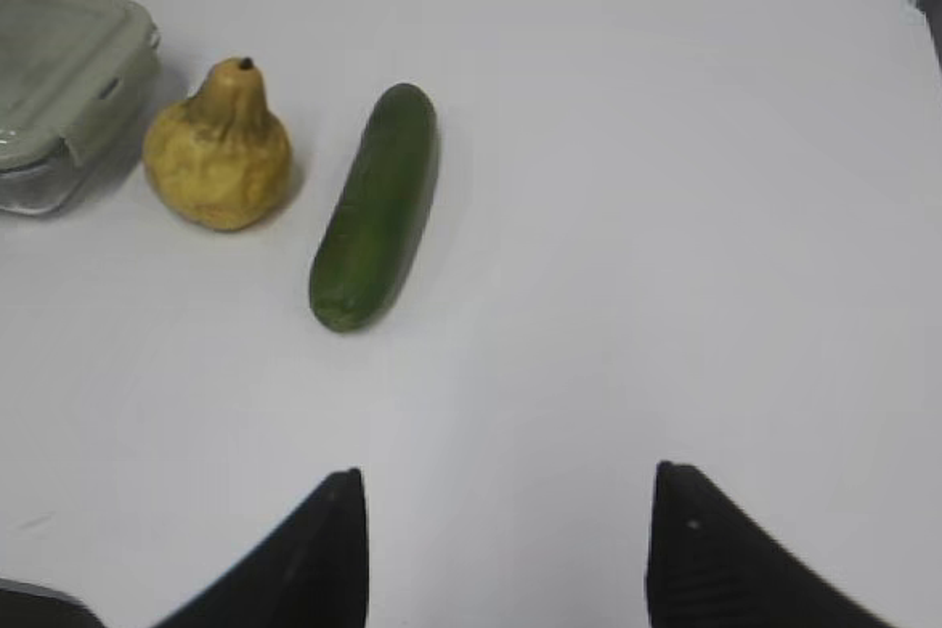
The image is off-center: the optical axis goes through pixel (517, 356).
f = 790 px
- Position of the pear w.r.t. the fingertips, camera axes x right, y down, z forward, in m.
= -0.144, -0.126, 0.265
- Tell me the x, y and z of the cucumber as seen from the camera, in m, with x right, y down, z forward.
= -0.073, -0.078, 0.400
